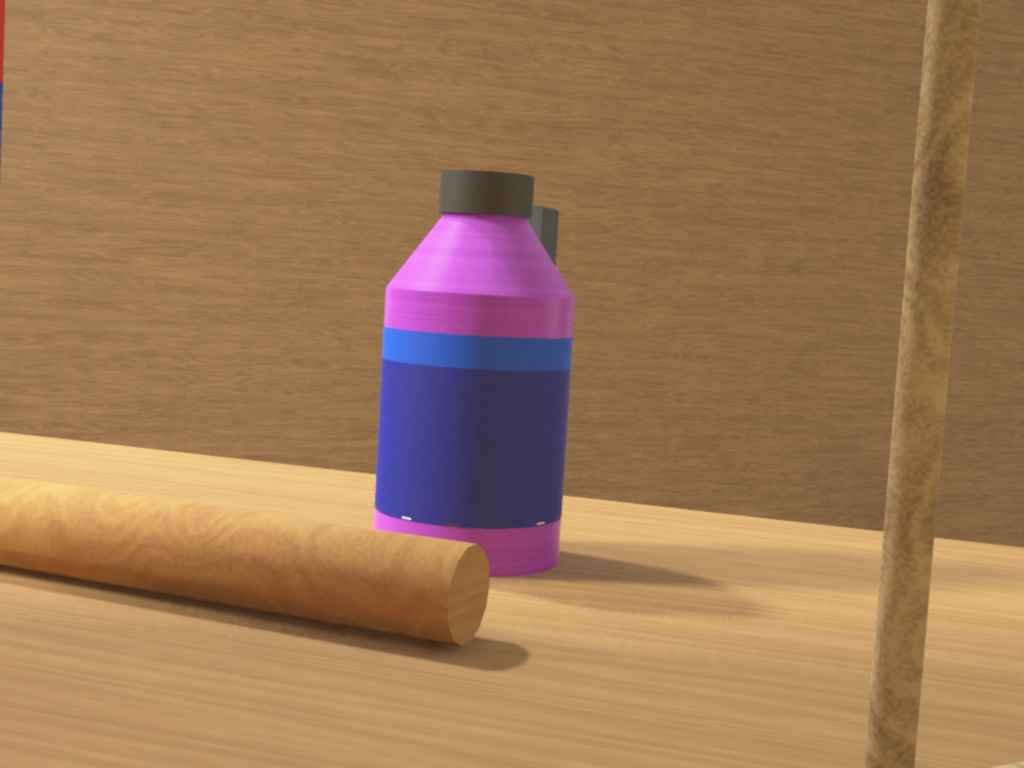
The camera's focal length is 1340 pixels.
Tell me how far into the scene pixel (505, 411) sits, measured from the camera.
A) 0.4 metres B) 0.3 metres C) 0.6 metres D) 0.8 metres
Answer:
A
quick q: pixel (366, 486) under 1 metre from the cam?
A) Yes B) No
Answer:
A
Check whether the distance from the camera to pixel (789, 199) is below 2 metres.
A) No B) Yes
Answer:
A
